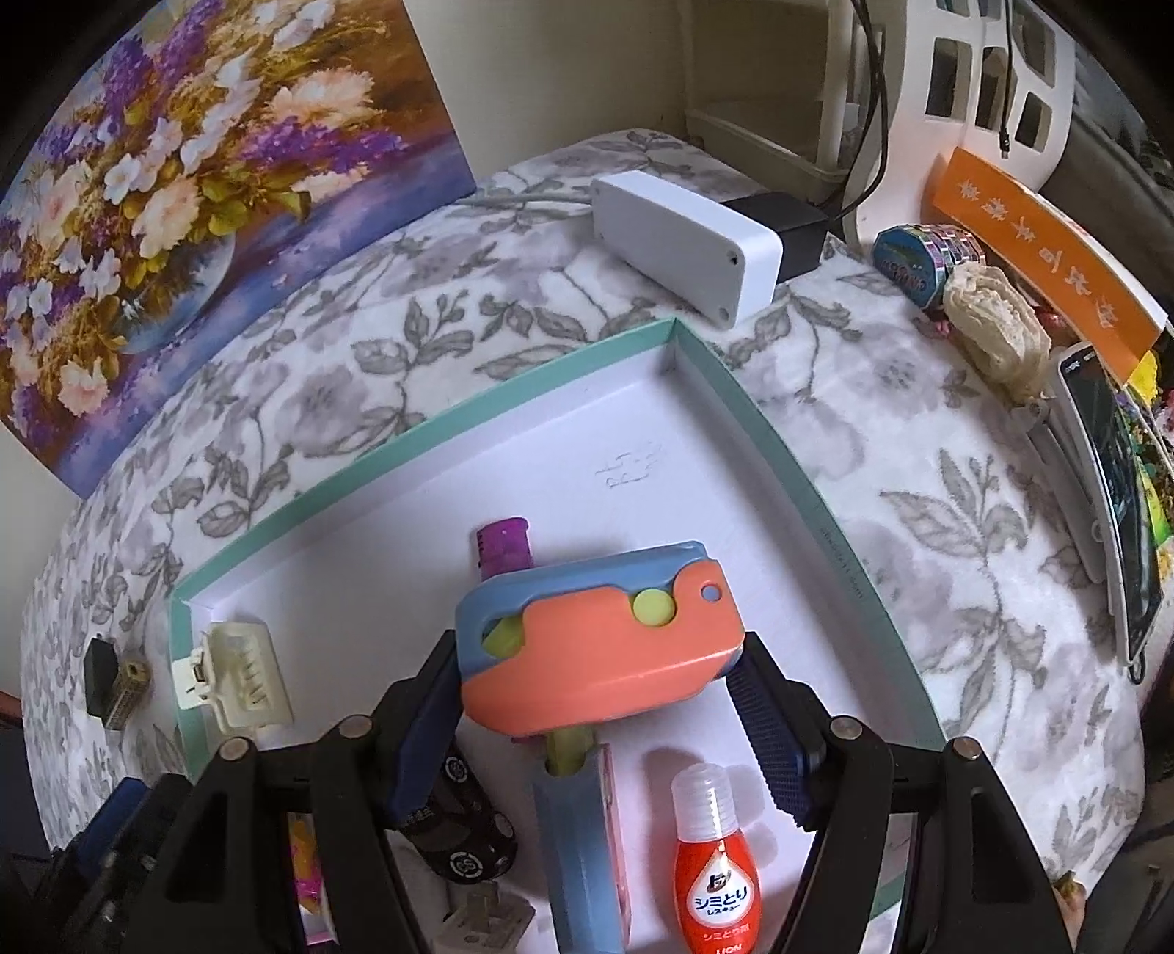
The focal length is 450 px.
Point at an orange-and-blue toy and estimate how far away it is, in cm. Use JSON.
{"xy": [599, 646], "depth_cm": 9.7}
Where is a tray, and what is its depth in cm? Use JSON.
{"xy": [778, 470], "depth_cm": 14.6}
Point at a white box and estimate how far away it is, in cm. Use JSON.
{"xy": [683, 243], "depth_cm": 17.8}
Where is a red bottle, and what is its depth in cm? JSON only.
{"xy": [716, 874], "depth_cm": 9.8}
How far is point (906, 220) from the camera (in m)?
0.209
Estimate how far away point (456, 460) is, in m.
0.181
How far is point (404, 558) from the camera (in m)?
0.171
